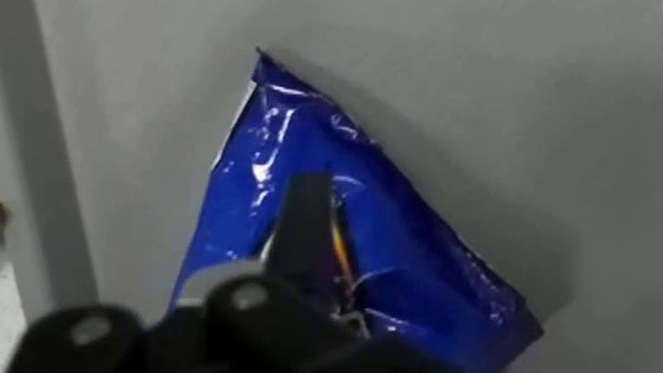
Which of these is closer to the viewer: the spot at 108,258 or the chip bag seen at 409,273?
A) the chip bag seen at 409,273 B) the spot at 108,258
A) the chip bag seen at 409,273
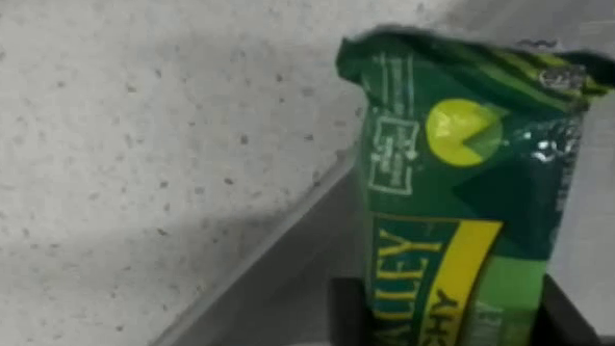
Which of these is closer to the viewer: the green-wrapped granola bar seen at 463,180 or the spot at 513,2?
A) the green-wrapped granola bar seen at 463,180 B) the spot at 513,2
A) the green-wrapped granola bar seen at 463,180
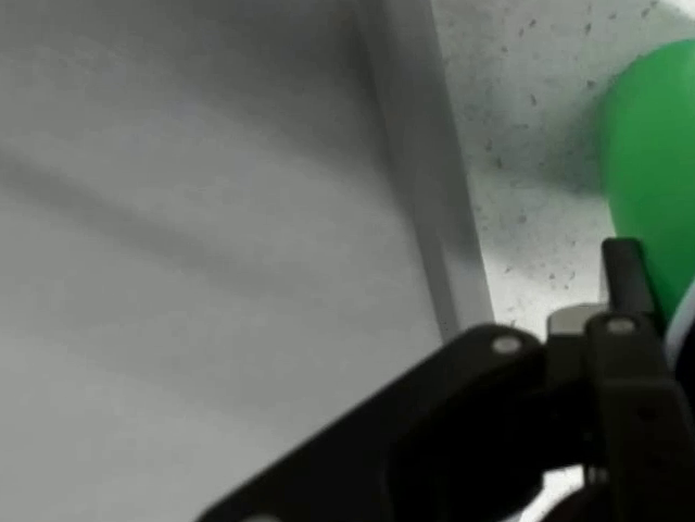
Which of these is closer to the viewer: the spot at 691,173 or the spot at 368,332?
A) the spot at 691,173 B) the spot at 368,332
A) the spot at 691,173
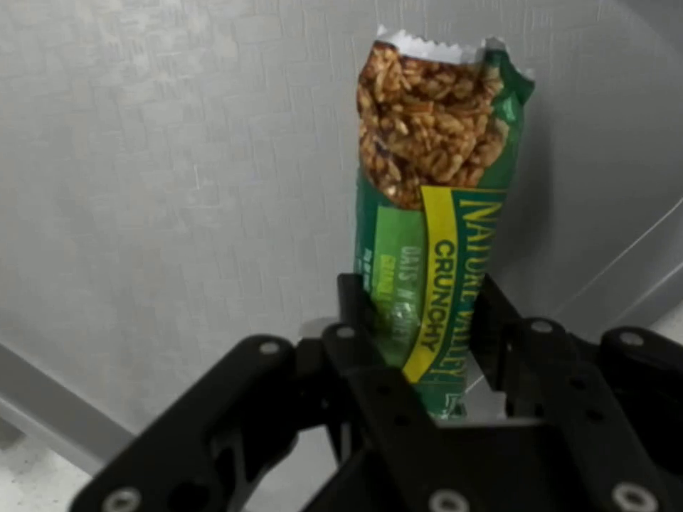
Which of these is closer to the viewer: the spot at 65,441 or the held bar seen at 435,128?
A) the spot at 65,441 B) the held bar seen at 435,128
B) the held bar seen at 435,128
